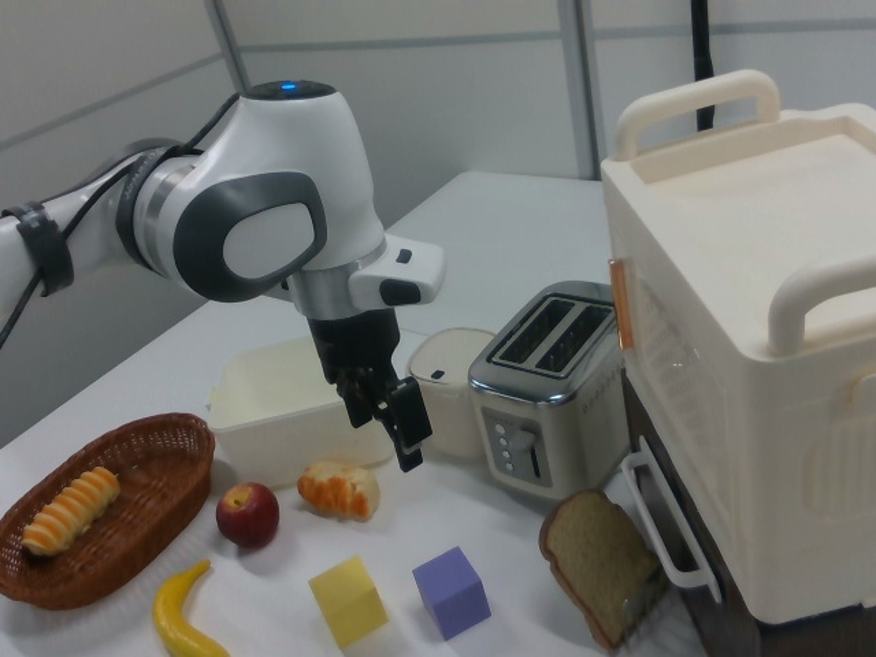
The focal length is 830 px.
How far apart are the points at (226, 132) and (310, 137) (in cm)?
5.9
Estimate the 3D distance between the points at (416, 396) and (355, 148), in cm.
21.2
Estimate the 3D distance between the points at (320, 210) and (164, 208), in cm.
10.8
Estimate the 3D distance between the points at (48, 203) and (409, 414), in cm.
32.1
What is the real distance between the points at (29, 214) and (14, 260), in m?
0.04
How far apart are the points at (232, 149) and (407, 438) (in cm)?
27.8
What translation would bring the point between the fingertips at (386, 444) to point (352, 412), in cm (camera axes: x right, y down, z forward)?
-3.5, -2.8, 1.9
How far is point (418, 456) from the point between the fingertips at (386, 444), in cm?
5.9
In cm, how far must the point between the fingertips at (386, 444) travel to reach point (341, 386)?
7.2
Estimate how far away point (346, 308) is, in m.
0.66
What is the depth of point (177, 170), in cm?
58.9
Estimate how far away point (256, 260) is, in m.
0.57
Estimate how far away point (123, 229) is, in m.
0.62
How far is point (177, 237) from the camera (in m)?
0.56
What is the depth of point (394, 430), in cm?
72.4
